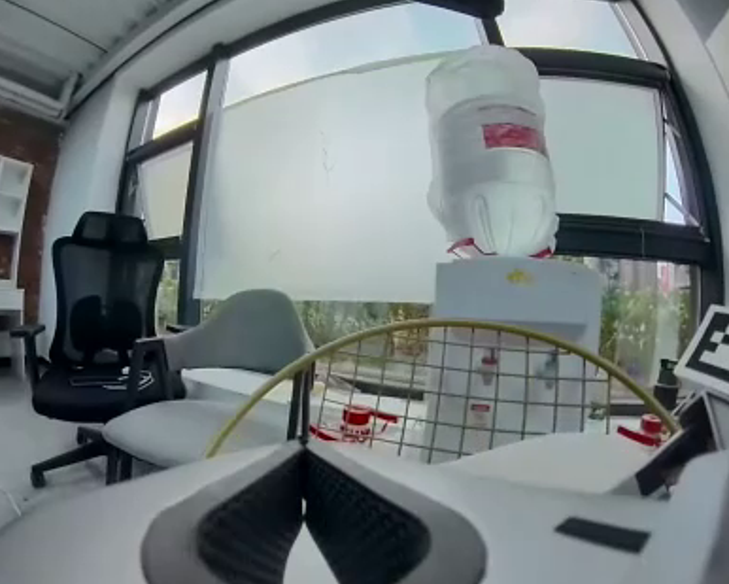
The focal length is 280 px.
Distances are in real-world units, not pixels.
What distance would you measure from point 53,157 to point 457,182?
3378 millimetres

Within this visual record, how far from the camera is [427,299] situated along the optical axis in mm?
1151

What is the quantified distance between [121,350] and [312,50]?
1873 millimetres

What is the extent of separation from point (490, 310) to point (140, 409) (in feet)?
2.705

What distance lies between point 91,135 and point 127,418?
2.380m

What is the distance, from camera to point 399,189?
119.4 cm

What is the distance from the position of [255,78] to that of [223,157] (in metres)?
0.556

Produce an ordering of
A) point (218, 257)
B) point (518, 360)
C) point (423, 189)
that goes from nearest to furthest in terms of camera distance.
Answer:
point (518, 360)
point (423, 189)
point (218, 257)

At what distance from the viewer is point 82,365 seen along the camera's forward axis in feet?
2.452

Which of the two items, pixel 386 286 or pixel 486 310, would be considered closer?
pixel 486 310

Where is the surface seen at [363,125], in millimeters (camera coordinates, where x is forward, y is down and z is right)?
(1243, -781, 20)

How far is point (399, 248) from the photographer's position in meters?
1.187

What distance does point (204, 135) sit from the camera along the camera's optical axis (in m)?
1.399

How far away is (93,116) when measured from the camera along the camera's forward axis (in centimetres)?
142.5

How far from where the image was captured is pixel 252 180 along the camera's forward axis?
4.521ft

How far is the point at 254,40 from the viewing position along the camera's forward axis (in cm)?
140.7

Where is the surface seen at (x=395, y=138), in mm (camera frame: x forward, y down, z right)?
(1206, -681, 158)

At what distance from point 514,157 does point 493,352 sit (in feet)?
1.172

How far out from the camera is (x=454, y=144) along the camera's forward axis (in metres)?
0.558

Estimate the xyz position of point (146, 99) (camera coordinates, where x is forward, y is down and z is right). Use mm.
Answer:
(1643, -1662, -1712)

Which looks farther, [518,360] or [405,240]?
[405,240]

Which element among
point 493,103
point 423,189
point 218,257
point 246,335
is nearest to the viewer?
point 493,103

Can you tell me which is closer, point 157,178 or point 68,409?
point 68,409
